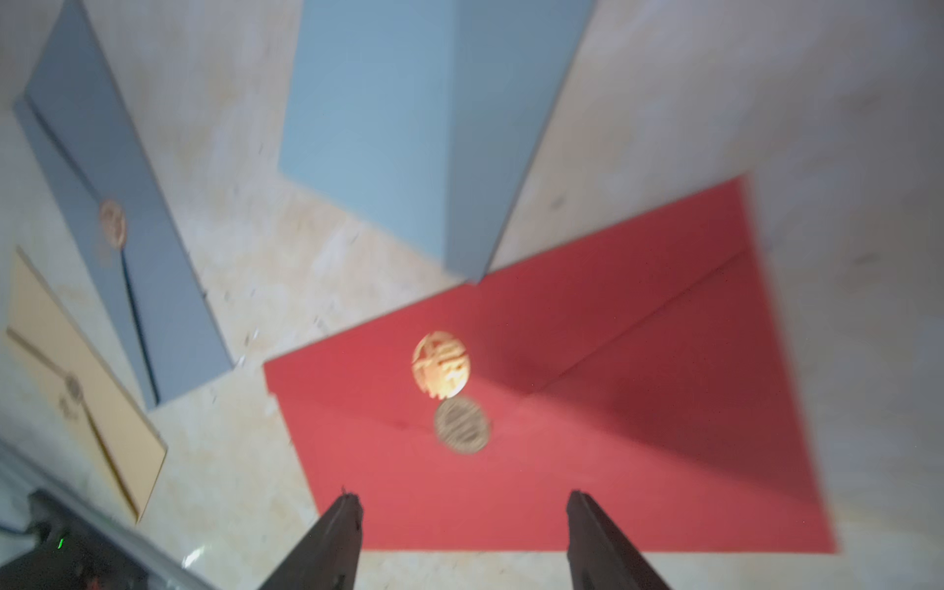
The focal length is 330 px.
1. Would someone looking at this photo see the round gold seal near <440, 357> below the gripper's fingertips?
no
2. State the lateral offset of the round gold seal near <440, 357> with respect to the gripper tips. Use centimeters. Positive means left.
+1.1
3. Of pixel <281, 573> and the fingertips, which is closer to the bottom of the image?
pixel <281, 573>
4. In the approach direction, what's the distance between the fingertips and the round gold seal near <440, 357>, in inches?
2.1
